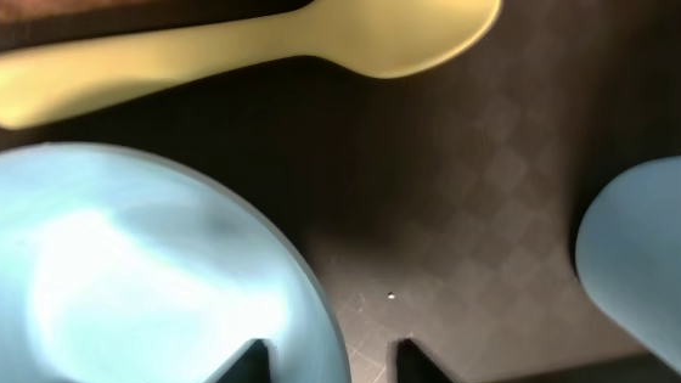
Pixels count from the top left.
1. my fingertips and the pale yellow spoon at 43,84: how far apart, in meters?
Around 0.116 m to the pale yellow spoon at 43,84.
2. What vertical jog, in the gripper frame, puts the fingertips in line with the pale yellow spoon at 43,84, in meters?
The up/down offset of the pale yellow spoon at 43,84 from the tool axis, in gripper coordinates, is 0.057 m up.
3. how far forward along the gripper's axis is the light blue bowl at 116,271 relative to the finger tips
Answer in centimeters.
Still 3.8 cm.
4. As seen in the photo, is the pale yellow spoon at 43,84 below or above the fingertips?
The pale yellow spoon at 43,84 appears above the fingertips in the photo.
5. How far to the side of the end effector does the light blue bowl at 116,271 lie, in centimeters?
7.0 cm left to line up with the light blue bowl at 116,271.
